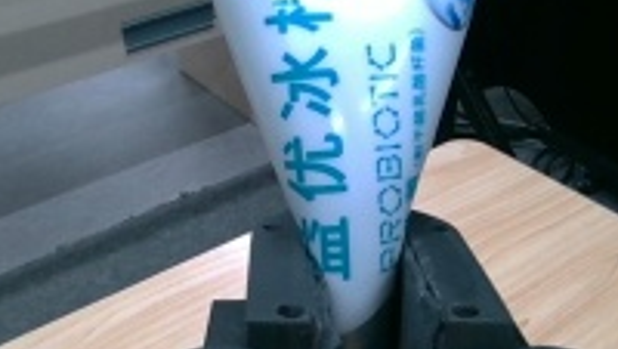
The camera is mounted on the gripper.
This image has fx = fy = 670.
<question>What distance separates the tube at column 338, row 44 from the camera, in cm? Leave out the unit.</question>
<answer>7.9</answer>
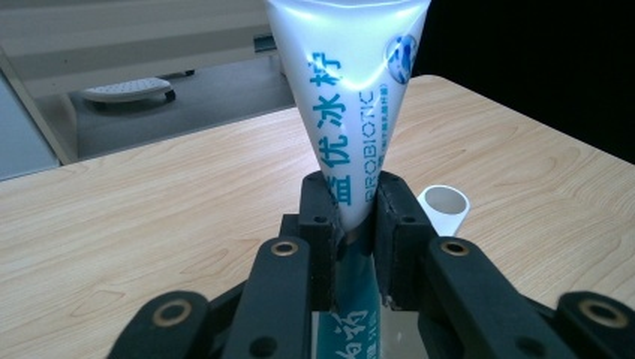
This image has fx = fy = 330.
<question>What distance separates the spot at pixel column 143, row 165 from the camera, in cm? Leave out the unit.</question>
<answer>33.4</answer>
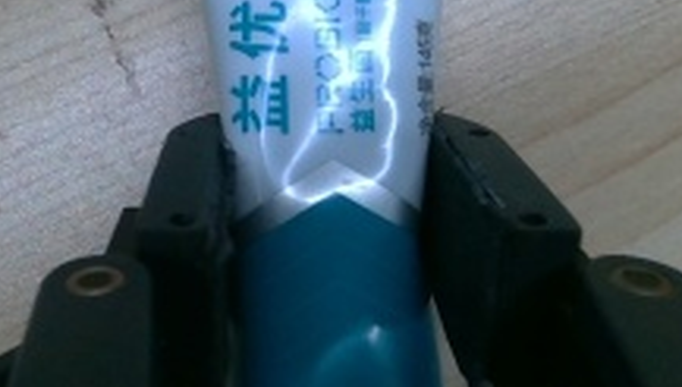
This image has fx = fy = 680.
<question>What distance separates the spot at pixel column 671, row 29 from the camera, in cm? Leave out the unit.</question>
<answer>11.6</answer>
